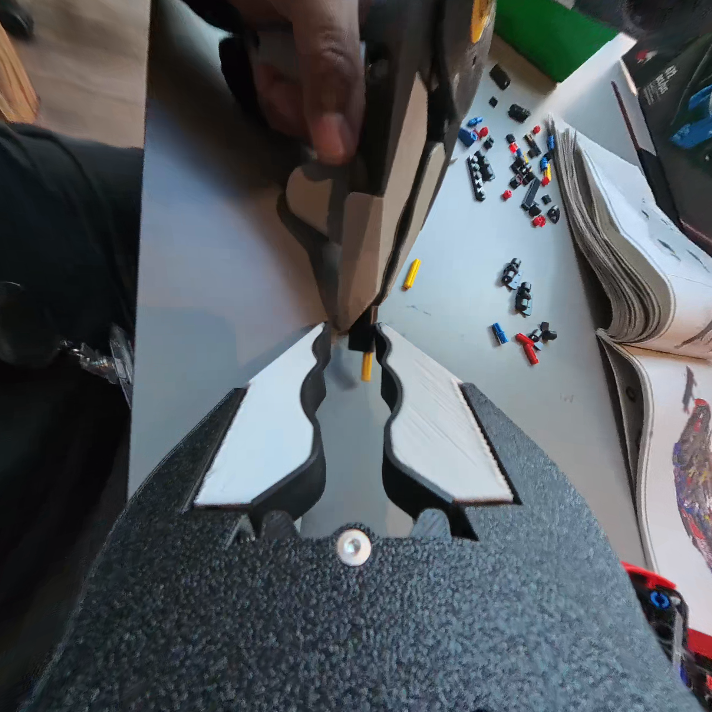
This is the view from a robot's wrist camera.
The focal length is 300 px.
1. For this image, determine the depth of the yellow axle at x=366, y=366.
It's about 160mm away.
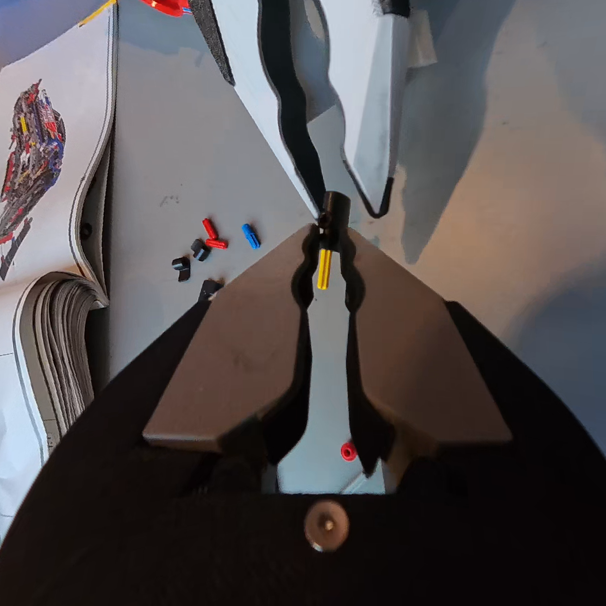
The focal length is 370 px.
2. For this image, determine the depth of point x=461, y=17.
It's about 166mm away.
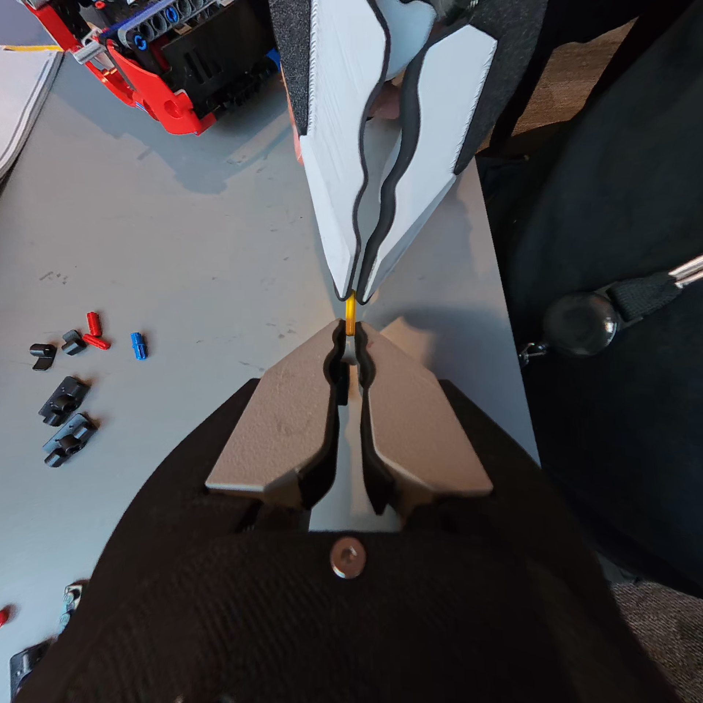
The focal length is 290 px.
3. For this image, determine the depth of the table at x=171, y=235.
It's about 193mm away.
